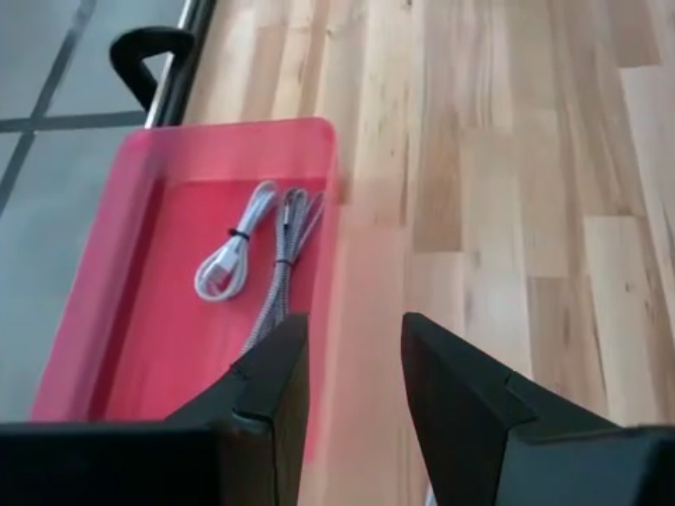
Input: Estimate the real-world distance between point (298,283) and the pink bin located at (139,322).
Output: about 13.8 cm
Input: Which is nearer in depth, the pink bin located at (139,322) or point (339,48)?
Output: the pink bin located at (139,322)
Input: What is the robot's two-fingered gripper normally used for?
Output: It is used for grasping and holding objects.
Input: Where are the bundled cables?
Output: In the plastic bin
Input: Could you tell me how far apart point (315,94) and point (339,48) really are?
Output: about 6.1 cm
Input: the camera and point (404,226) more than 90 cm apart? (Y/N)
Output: N
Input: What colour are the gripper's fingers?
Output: The gripper's fingers are black.
